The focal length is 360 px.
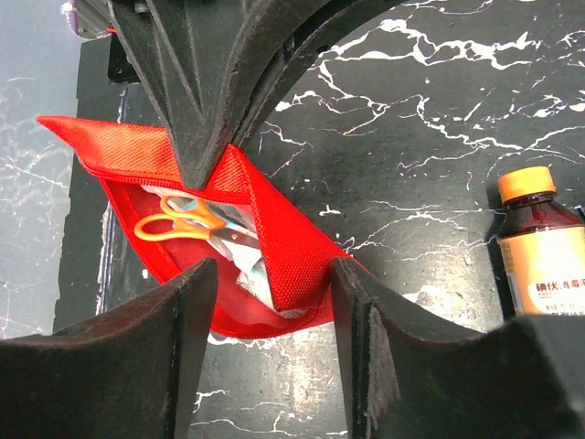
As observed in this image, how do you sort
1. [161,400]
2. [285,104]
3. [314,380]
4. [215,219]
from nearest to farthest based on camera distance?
[161,400] → [215,219] → [314,380] → [285,104]

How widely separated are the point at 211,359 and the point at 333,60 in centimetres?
26.3

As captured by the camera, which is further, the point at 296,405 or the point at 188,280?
the point at 296,405

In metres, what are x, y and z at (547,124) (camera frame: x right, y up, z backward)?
(0.176, 0.068, -0.246)

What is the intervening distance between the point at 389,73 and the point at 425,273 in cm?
15.7

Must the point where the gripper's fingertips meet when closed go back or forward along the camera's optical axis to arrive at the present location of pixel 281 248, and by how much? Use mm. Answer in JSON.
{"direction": "back", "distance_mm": 22}

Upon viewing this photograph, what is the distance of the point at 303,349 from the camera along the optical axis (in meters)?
0.266

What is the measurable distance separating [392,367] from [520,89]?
0.267m

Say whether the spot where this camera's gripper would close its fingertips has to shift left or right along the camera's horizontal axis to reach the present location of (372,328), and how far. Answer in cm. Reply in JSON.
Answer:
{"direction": "right", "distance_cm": 2.6}

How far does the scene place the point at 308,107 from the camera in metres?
0.297

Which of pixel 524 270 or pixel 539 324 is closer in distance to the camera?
pixel 539 324

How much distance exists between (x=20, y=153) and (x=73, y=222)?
116 millimetres

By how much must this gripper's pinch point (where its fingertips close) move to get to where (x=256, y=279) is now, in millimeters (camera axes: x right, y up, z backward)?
(-10, -10, -24)

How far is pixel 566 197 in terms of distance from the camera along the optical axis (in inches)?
9.28

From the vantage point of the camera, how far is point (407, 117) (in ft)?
0.896

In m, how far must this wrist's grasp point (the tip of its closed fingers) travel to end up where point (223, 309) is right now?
0.042

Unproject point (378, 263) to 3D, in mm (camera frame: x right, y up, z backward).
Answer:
(62, -30, -262)

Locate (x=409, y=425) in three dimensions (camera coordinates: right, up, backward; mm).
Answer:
(22, -37, -66)

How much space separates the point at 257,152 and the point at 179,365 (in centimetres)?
23.2

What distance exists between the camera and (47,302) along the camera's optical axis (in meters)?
0.340

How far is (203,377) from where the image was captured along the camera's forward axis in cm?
28.4

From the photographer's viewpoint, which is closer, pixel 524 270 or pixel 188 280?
pixel 188 280

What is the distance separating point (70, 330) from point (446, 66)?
292mm

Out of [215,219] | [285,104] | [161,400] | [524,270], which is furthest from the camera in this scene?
[285,104]

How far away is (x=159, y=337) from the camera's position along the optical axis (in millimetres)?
78

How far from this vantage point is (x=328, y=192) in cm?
28.1

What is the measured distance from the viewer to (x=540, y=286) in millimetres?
197
